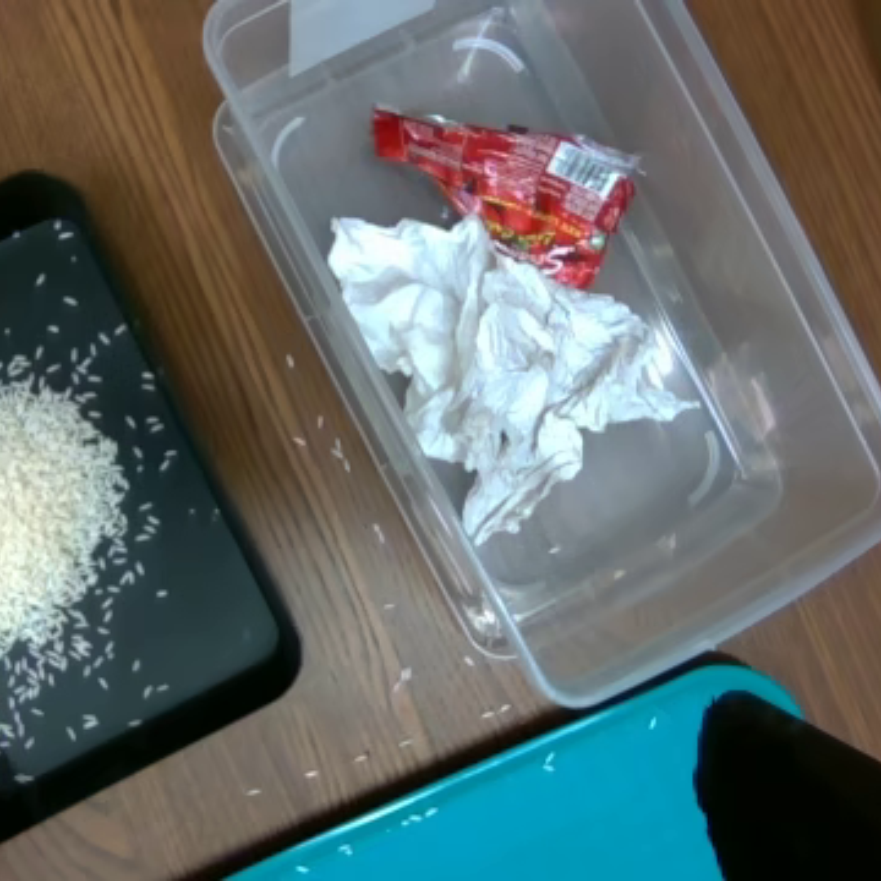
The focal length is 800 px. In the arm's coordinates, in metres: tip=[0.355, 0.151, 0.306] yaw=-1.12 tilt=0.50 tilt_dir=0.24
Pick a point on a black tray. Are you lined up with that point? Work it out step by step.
Black tray: pixel (199, 625)
Going straight down, the gripper lands at: (249, 530)
Offset right in the image ≈ -0.025 m
Offset up in the image ≈ -0.048 m
Image right, in the arm's axes = (cos(yaw), sin(yaw)) = (cos(-1.12), sin(-1.12)) = (0.436, -0.900)
Image up, in the arm's axes = (-sin(yaw), cos(yaw)) = (0.900, 0.436)
Move = offset right × image right + offset up × image up = -0.025 × (0.436, -0.900) + (-0.048) × (0.900, 0.436) = (-0.054, 0.002) m
New position = tip + move = (0.355, 0.151) + (-0.054, 0.002) = (0.301, 0.153) m
Length of the move = √((-0.054)² + 0.002²) = 0.054 m
Lined up (within 0.02 m)? 0.054 ≥ 0.02, so no
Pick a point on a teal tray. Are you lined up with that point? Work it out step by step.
Teal tray: pixel (573, 808)
Going straight down, the gripper lands at: (249, 530)
Offset right in the image ≈ 0.171 m
Offset up in the image ≈ -0.144 m
Image right, in the arm's axes = (cos(yaw), sin(yaw)) = (cos(-1.12), sin(-1.12)) = (0.436, -0.900)
Image up, in the arm's axes = (-sin(yaw), cos(yaw)) = (0.900, 0.436)
Move = offset right × image right + offset up × image up = 0.171 × (0.436, -0.900) + (-0.144) × (0.900, 0.436) = (-0.055, -0.217) m
New position = tip + move = (0.355, 0.151) + (-0.055, -0.217) = (0.300, -0.066) m
Length of the move = √((-0.055)² + (-0.217)²) = 0.224 m
Lined up (within 0.02 m)? 0.224 ≥ 0.02, so no
